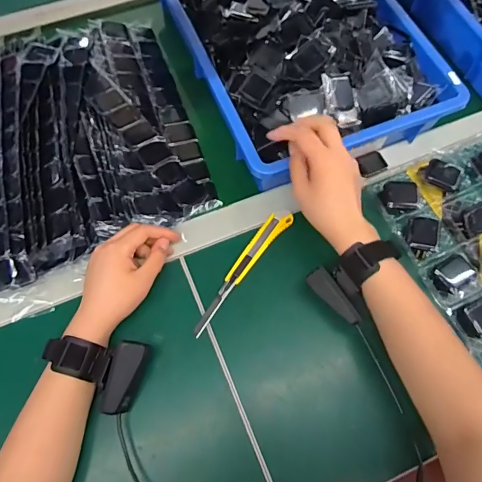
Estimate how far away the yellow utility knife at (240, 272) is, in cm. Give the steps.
Edge pixels: (291, 213), (194, 333)
Physical size across the view ≈ 18.0 cm
Size in pixels = sqrt((291 - 194)^2 + (333 - 213)^2) = 154 px
Focal length ≈ 410 px
Depth = focal length * physical size / size in pixels = 410 * 18.0 / 154 = 47.9 cm
